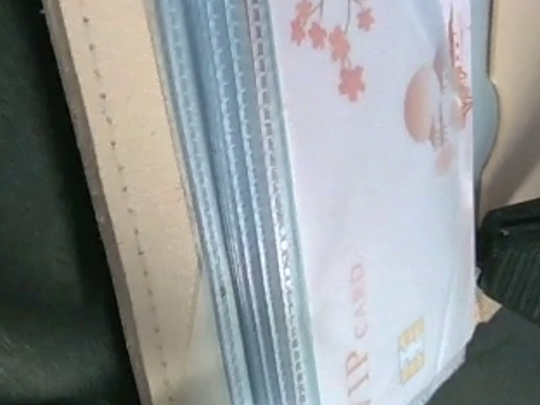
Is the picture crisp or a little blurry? A little blurry
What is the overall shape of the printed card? Rectangular
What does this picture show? A cream-coloured card holder with clear plastic sleeves lies open on a dark surface, with a pale card decorated with pink flowers inside and a dark gripper tip at the right edge.
I need to know: is the point at (122,357) over 0.22 m from the camera? no
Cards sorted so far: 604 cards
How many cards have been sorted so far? So far, 604 cards have been sorted.
So how far away from us is the limp card holder at (116,168) in this picture? 0.086 m
From this vantage point, how far off is the point at (239,326)? 0.105 m
